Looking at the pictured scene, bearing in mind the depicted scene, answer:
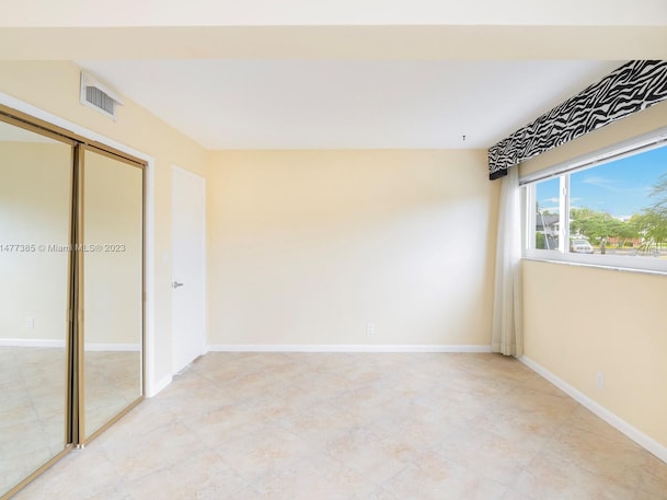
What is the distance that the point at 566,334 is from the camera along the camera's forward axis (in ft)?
9.29

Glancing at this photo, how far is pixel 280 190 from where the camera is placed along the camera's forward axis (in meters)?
3.86

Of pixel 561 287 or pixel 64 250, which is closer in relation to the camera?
pixel 64 250

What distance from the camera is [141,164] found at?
2.64 m

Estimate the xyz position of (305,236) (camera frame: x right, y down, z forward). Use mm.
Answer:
(-356, -164, 3878)

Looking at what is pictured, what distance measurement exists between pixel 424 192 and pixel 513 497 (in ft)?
9.79

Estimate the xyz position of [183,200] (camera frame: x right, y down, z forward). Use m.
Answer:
(-1.61, -0.53, 3.34)

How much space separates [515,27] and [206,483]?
2.69 m

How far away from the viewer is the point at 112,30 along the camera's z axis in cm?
123

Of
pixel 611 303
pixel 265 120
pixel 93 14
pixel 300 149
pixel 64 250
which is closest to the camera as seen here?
pixel 93 14

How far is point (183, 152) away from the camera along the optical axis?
3277mm

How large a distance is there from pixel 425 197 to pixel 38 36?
3485 mm

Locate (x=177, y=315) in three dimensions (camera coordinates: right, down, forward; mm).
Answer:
(-1622, 686, 3249)

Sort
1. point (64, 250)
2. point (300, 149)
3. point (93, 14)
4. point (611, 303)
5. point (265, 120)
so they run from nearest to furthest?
1. point (93, 14)
2. point (64, 250)
3. point (611, 303)
4. point (265, 120)
5. point (300, 149)

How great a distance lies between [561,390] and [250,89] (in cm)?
371

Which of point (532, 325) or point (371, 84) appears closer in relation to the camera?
point (371, 84)

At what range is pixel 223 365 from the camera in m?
3.44

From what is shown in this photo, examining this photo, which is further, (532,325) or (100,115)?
(532,325)

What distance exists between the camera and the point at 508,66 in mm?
1936

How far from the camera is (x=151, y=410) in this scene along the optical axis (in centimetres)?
254

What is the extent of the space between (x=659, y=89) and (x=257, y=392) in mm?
3562

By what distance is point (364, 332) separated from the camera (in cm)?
388

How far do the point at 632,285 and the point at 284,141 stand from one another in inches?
131
